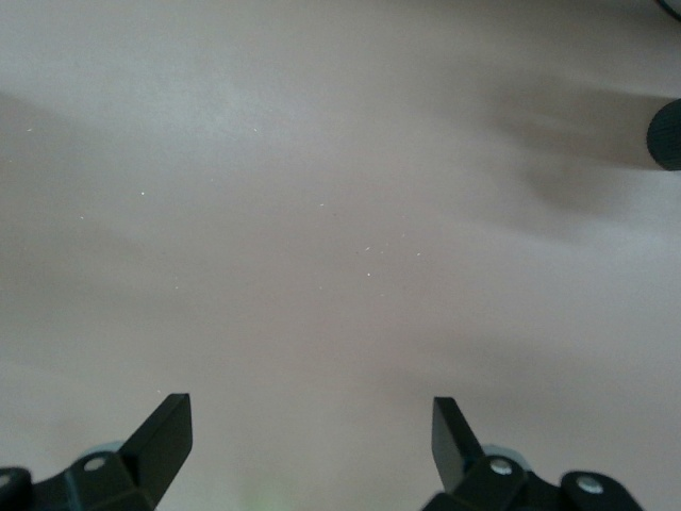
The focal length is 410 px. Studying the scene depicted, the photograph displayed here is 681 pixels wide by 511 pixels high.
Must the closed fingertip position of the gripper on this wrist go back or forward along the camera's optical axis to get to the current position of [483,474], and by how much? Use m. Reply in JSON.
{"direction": "back", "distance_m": 0.062}

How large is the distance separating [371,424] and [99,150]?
1.888 feet

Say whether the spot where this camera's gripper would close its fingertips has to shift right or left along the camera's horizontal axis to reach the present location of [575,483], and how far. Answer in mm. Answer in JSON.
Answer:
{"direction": "right", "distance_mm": 66}

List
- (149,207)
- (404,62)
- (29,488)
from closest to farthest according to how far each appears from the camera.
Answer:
(29,488) → (404,62) → (149,207)

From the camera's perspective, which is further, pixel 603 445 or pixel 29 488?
pixel 603 445

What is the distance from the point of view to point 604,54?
1.785ft

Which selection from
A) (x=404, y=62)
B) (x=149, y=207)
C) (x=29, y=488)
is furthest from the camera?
(x=149, y=207)

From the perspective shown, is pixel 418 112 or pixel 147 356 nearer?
pixel 418 112

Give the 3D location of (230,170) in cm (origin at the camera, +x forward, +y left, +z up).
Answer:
(59.0, 16.2, 12.4)

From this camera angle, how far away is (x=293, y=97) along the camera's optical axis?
1.876ft

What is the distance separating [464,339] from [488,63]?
15.23 inches

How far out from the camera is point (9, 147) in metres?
0.60

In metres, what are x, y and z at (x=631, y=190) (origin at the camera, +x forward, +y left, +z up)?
(0.566, -0.400, 0.093)

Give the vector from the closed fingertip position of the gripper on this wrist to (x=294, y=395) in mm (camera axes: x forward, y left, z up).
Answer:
(468, 64, -153)

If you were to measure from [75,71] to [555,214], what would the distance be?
71.2 centimetres

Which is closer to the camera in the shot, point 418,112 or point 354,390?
point 418,112

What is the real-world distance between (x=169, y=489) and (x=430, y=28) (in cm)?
80.4

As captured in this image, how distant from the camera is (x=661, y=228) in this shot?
571 mm

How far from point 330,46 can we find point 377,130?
0.427 feet

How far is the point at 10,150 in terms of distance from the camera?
0.60 meters

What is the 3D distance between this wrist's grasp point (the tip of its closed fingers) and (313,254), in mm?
443

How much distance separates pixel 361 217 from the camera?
1.935 ft

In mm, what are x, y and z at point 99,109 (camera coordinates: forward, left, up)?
(587, 351, 213)

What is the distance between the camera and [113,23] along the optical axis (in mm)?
570

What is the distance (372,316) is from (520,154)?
308mm

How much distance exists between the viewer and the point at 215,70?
57.2cm

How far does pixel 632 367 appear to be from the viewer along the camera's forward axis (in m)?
0.60
